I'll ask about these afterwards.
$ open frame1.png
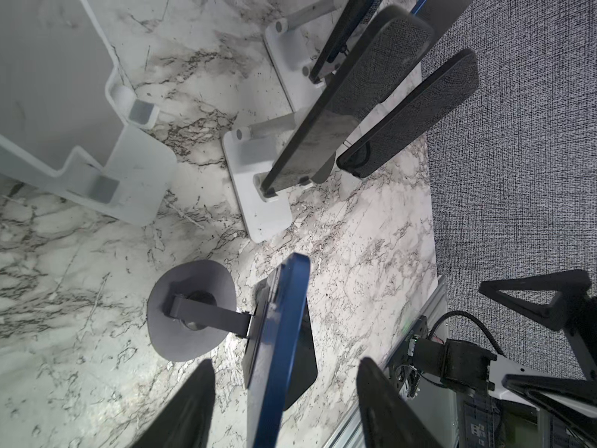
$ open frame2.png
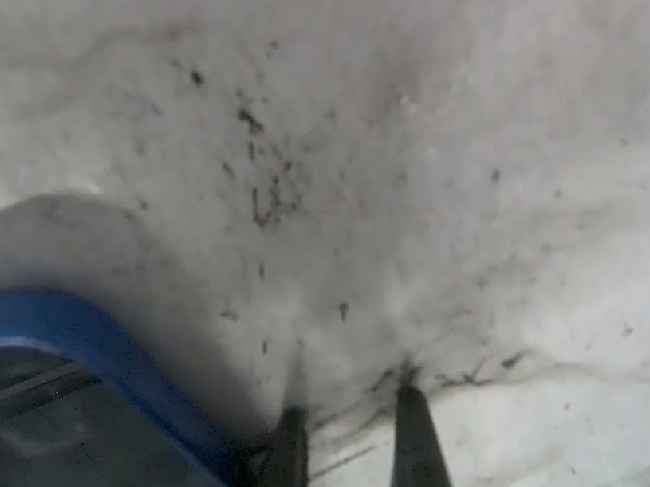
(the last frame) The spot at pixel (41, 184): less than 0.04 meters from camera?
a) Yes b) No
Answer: b
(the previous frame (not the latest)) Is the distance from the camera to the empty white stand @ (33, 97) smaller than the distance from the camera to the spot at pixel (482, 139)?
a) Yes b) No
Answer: a
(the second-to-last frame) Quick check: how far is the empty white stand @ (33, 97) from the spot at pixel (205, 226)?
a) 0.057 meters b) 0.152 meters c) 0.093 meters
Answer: b
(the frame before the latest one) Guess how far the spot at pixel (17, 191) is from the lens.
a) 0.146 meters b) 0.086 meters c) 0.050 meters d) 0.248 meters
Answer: a
